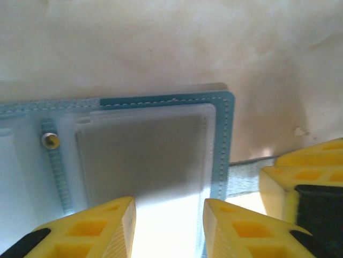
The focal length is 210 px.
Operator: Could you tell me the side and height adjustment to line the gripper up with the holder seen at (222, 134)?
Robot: right 1 inch, then up 1 inch
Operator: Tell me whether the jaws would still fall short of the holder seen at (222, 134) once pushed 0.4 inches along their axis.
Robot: yep
